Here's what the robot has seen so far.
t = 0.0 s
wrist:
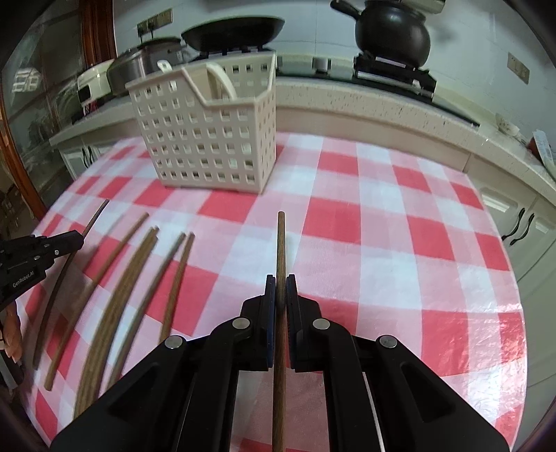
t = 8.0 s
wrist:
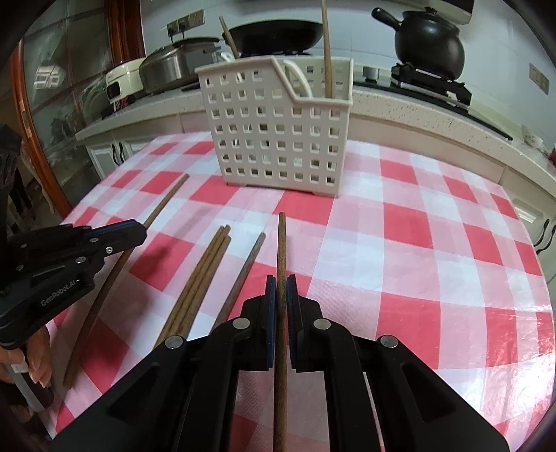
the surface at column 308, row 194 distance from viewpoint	237 millimeters
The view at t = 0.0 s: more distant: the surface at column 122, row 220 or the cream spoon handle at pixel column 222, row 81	the surface at column 122, row 220
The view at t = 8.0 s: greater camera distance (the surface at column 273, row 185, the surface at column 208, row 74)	the surface at column 273, row 185
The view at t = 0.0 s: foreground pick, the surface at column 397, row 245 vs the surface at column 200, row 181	the surface at column 397, row 245
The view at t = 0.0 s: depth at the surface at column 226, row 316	145 millimeters
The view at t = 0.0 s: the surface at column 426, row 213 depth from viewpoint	214 millimeters
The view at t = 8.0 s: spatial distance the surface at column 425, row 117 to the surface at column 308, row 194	238 millimeters
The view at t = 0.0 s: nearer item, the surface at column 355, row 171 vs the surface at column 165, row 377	the surface at column 165, row 377
